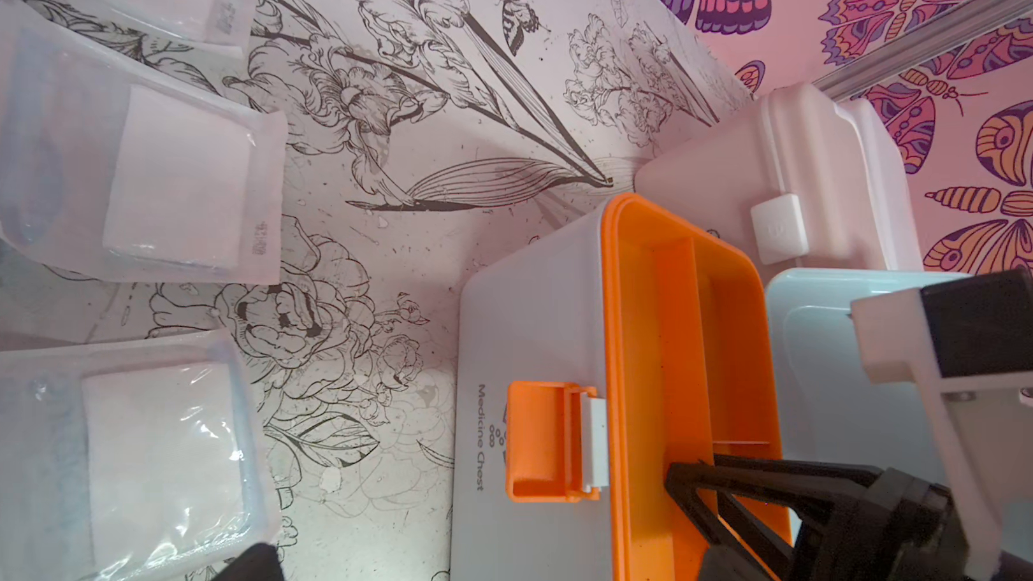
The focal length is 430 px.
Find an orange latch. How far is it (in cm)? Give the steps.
Position in the image: (544, 460)
Edges: (506, 442), (585, 442)
Size in pixels = 585 - 506 = 79 px
Actual size ~ 3.2 cm
Depth = focal length * actual size / size in pixels = 430 * 3.2 / 79 = 17.4 cm
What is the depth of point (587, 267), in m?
0.196
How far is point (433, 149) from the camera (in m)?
0.299
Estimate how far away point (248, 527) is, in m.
0.197
